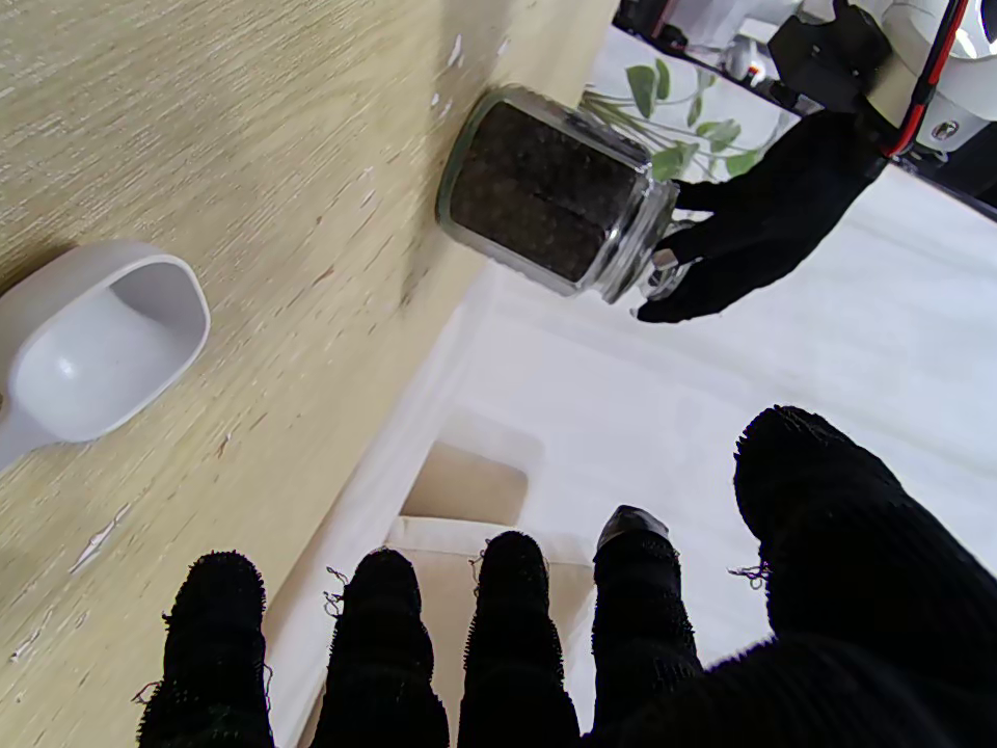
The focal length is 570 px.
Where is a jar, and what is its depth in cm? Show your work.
Position in the image: (553, 204)
Opposite edges: (526, 276), (606, 125)
Size in pixels = sqrt((606 - 526)^2 + (276 - 125)^2) = 171 px
Physical size: about 11.0 cm
Distance = focal length * physical size / size in pixels = 570 * 11.0 / 171 = 36.7 cm
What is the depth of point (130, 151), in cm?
13.0
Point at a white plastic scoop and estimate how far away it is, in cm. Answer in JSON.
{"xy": [96, 330], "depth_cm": 13.0}
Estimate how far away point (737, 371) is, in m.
0.759
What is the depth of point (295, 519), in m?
0.454
